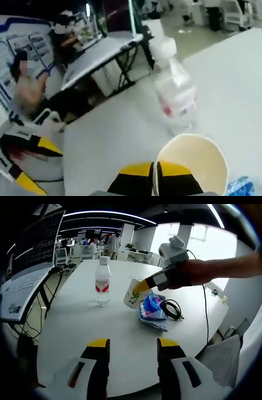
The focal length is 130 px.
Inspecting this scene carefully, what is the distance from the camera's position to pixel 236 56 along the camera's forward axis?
334 mm

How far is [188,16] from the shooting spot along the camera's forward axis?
3.21 m

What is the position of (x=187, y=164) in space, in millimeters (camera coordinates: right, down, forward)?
(48, 59, 97)

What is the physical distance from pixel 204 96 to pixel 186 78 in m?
0.16

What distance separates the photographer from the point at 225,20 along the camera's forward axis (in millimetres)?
1775

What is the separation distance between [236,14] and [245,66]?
2.46 metres

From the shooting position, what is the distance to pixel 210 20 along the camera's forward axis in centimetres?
223.6

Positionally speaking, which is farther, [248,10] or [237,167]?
[248,10]

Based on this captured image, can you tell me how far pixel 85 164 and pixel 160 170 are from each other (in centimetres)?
24.9

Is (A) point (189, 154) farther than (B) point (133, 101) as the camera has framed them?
No

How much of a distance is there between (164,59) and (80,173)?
29.2cm

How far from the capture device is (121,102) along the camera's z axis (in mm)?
391

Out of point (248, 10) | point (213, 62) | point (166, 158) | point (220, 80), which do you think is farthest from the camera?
point (248, 10)

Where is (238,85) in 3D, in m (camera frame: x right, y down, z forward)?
(0.267, -0.033, 0.247)

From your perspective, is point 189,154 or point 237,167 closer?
point 189,154

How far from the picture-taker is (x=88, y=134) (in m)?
0.34

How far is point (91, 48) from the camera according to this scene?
0.54 meters

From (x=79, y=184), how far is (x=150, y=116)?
0.772 ft

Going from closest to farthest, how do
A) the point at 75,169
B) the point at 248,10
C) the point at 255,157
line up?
the point at 255,157 → the point at 75,169 → the point at 248,10

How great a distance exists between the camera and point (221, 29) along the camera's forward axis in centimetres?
213.8

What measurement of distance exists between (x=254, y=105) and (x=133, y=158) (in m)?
0.28

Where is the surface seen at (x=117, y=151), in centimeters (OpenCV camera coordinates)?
(-3.0, 11.3, 26.4)

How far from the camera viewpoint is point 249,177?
108mm
